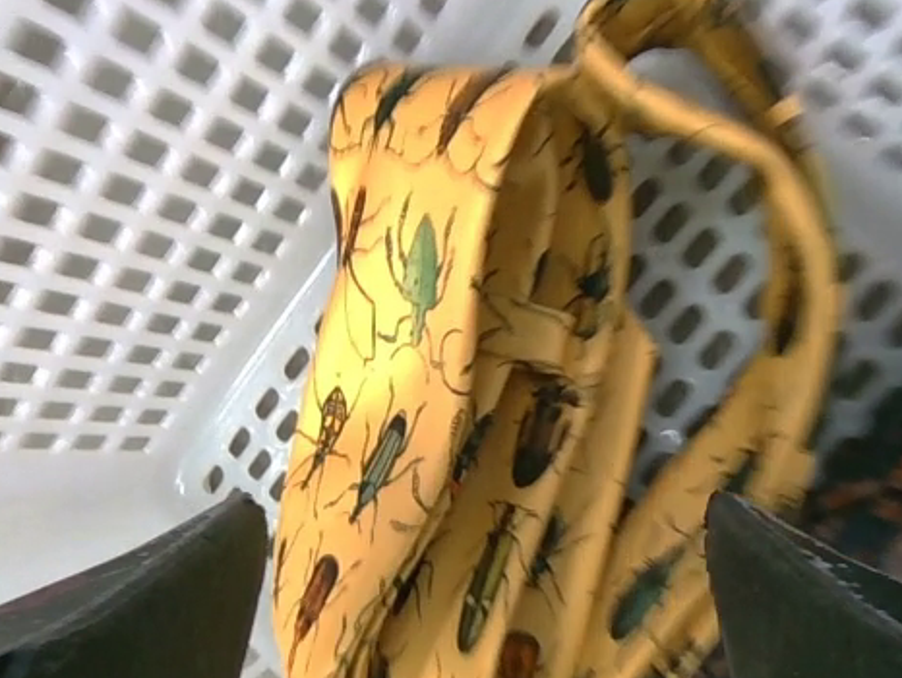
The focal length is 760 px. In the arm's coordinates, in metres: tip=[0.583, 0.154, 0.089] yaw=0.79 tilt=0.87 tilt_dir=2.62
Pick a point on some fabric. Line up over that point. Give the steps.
Fabric: at (486, 634)
Spot straight below the gripper: (510, 496)
Offset right in the image ≈ -0.002 m
Offset up in the image ≈ -0.028 m
Image right, in the arm's axes = (cos(yaw), sin(yaw)) = (cos(0.79), sin(0.79)) = (0.704, 0.710)
Image up, in the arm's axes = (-sin(yaw), cos(yaw)) = (-0.710, 0.704)
Move = offset right × image right + offset up × image up = -0.002 × (0.704, 0.710) + (-0.028) × (-0.710, 0.704) = (0.018, -0.021) m
Target = tip + move = (0.583, 0.154) + (0.018, -0.021) = (0.601, 0.133) m
Distance to move = √(0.018² + (-0.021)²) = 0.028 m
Lined up before moving (within 0.02 m)? 0.028 ≥ 0.02, so no
